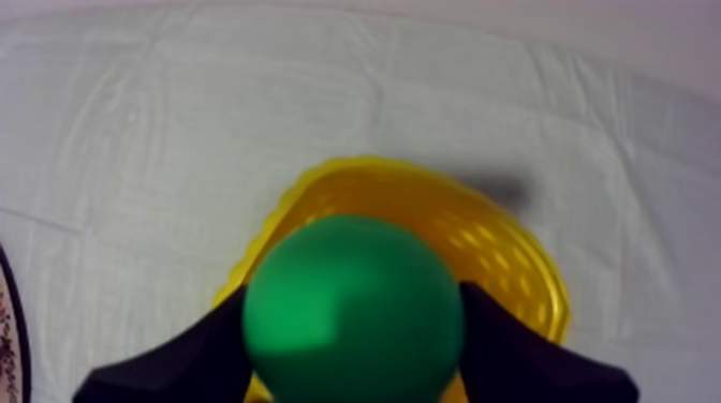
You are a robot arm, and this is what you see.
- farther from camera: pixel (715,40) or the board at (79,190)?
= Board not visible.
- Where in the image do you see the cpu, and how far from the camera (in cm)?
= Not in this picture.
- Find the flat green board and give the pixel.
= Not in the image.
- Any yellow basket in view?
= Yes.
